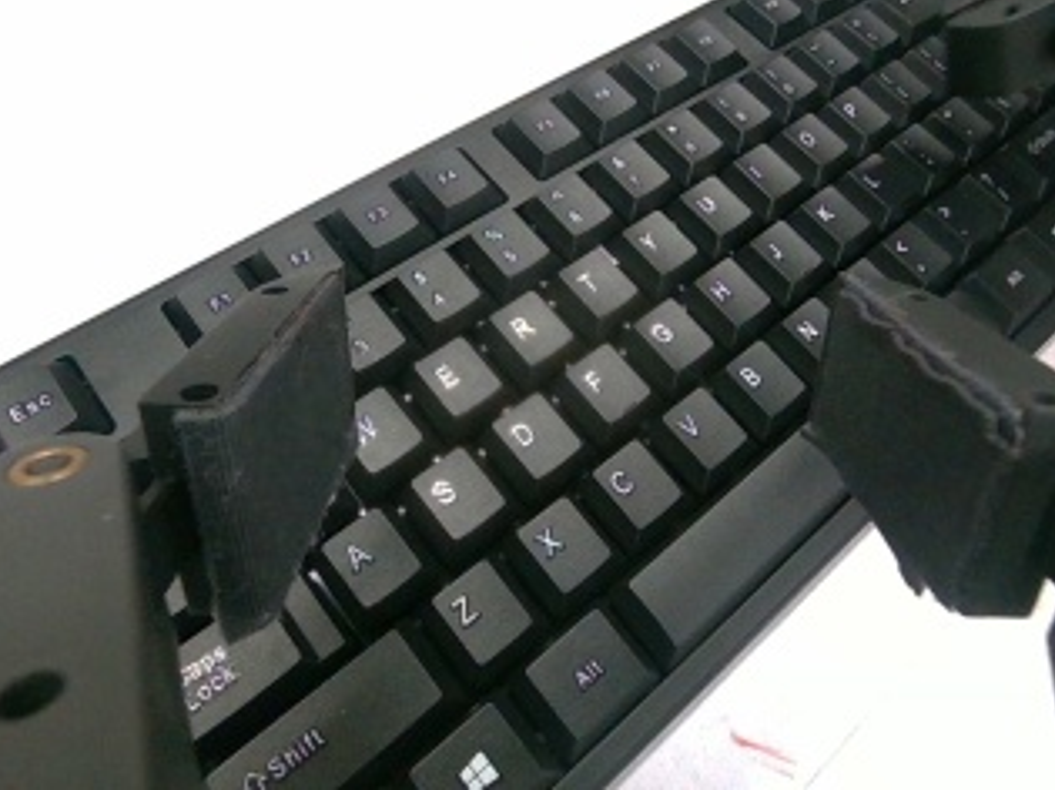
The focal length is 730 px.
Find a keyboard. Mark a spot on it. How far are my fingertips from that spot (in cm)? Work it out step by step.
Where the fingertips would meet: pixel (568, 356), depth ~ 10.8 cm
Keyboard: pixel (591, 513), depth ~ 13.9 cm
Forward = object depth - fingertip depth = 13.9 - 10.8 = 3.1 cm
Right of the fingertips ~ 0.6 cm
Down from the fingertips ~ 2.9 cm
Straight-line distance = sqrt(forward**2 + right**2 + down**2) = sqrt(3.1**2 + 0.6**2 + 2.9**2) = 4.3 cm
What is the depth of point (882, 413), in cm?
8.9
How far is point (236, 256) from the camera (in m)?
0.151
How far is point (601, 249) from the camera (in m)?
0.161
